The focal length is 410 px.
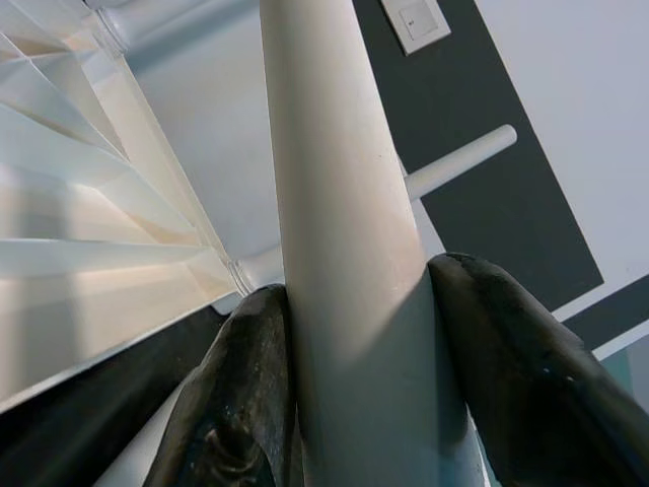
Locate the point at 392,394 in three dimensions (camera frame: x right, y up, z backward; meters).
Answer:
(0.012, -0.029, -0.076)

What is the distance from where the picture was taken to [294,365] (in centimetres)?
8.3

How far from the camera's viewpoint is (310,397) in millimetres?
80

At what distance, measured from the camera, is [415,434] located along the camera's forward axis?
0.074 metres

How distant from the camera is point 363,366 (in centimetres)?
7.7

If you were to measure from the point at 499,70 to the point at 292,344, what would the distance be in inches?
29.56

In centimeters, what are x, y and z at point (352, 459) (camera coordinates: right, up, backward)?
(0.5, -4.0, -7.3)

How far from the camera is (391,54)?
664mm

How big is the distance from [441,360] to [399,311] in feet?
0.041

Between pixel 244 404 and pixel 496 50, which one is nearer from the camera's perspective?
pixel 244 404

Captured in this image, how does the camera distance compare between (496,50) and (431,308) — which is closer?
(431,308)

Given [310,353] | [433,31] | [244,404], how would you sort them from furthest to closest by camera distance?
[433,31] → [310,353] → [244,404]

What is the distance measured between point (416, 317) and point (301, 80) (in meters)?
0.060

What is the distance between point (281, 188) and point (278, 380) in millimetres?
44

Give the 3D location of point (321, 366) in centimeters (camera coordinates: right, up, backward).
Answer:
(-0.1, -2.5, -7.9)

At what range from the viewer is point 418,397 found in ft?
0.249

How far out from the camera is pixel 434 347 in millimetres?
80

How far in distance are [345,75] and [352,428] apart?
0.078m

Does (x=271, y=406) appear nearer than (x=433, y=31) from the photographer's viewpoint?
Yes

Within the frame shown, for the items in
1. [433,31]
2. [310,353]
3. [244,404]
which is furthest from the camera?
[433,31]

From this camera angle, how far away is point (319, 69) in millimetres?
98

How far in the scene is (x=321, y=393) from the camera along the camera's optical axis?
0.258ft

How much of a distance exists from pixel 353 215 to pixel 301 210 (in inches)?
0.45
